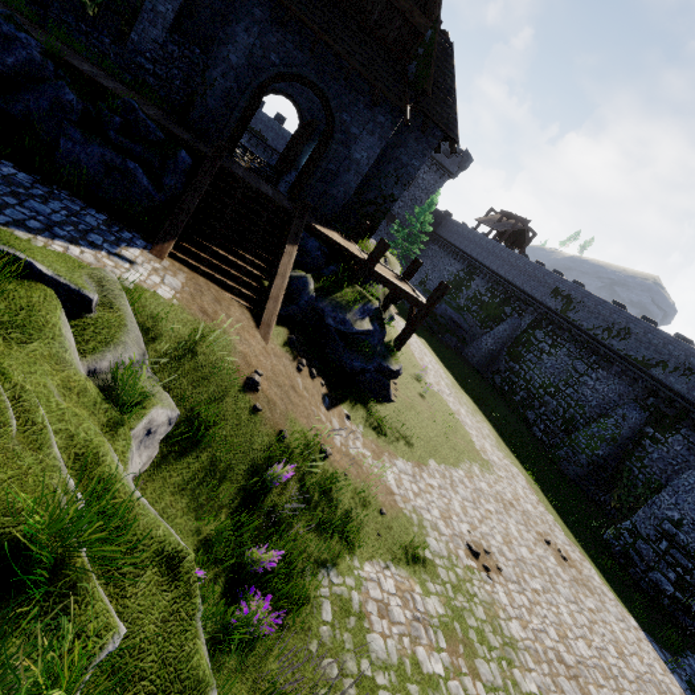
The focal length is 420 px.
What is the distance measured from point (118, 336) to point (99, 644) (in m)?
4.27

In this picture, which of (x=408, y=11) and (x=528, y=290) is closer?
(x=408, y=11)

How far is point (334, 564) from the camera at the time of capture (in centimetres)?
820

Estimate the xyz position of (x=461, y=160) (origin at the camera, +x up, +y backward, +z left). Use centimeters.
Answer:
(2237, -5053, -1362)

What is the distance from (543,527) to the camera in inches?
651

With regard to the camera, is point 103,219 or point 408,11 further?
point 408,11

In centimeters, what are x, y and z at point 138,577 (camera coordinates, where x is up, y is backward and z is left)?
(-216, -399, 197)

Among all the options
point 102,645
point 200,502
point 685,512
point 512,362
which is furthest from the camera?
point 512,362

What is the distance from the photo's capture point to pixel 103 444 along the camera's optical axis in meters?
4.56

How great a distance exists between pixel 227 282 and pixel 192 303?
5.73 feet

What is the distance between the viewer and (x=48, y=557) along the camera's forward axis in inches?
119

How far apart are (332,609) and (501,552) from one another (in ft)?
24.3

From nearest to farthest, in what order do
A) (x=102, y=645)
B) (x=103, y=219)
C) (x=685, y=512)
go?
1. (x=102, y=645)
2. (x=103, y=219)
3. (x=685, y=512)

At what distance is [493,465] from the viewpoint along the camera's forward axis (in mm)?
18768

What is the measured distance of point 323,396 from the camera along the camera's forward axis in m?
12.3

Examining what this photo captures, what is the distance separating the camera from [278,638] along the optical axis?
21.2ft

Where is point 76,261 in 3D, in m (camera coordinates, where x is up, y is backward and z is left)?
(1.40, -6.76, 4.41)

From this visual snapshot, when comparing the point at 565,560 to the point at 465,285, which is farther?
the point at 465,285

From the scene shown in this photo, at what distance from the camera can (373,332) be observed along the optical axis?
14.7 m

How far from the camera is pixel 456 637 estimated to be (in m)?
8.80

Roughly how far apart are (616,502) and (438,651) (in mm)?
22000

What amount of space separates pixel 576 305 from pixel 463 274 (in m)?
16.2

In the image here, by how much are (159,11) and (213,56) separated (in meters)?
3.78
